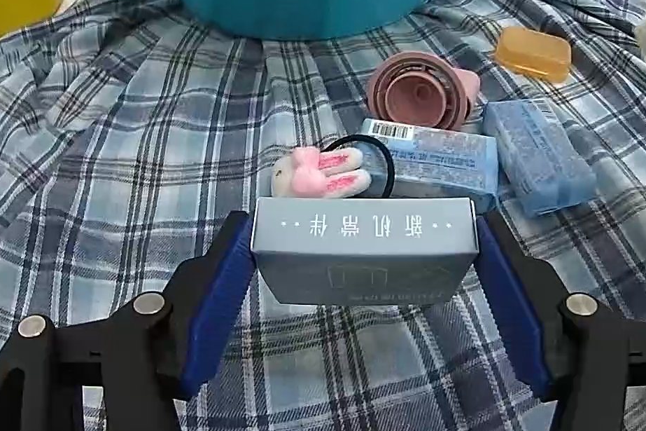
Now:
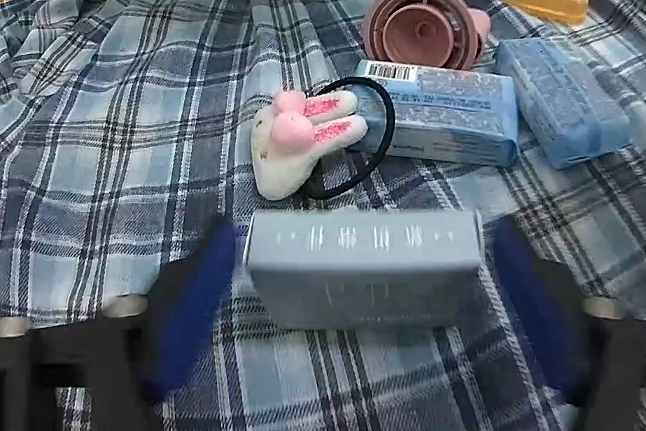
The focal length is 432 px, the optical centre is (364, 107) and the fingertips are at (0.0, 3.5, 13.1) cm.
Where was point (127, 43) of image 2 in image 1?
[151, 86]
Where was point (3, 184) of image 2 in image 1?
[41, 212]
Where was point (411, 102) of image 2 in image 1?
[408, 159]
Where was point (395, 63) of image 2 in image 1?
[395, 122]
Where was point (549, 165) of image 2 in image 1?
[524, 214]
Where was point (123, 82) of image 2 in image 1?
[150, 124]
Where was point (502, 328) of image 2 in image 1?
[475, 349]
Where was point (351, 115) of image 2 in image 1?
[357, 169]
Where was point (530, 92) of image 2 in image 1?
[511, 151]
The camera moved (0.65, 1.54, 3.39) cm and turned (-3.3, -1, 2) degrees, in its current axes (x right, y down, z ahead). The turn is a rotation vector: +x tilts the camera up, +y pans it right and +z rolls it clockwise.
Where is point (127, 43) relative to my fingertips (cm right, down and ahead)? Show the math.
In image 1: (151, 86)
Lens distortion: too large to triangulate
Estimated depth ≈ 24.5 cm
Right of the camera ≈ -15.3 cm
Down from the camera ≈ -4.1 cm
From the fingertips = (right, down, depth) - fingertips = (-15.3, -4.1, 24.5) - (0.0, 3.5, 13.1) = (-15.3, -7.6, 11.4) cm
Between the fingers? no
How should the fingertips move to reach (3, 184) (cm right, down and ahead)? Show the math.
In image 1: (41, 212)
Lens distortion: too large to triangulate
Estimated depth ≈ 15.6 cm
Right of the camera ≈ -18.1 cm
Down from the camera ≈ 3.9 cm
From the fingertips = (right, down, depth) - fingertips = (-18.1, 3.9, 15.6) - (0.0, 3.5, 13.1) = (-18.1, 0.4, 2.5) cm
Between the fingers? no
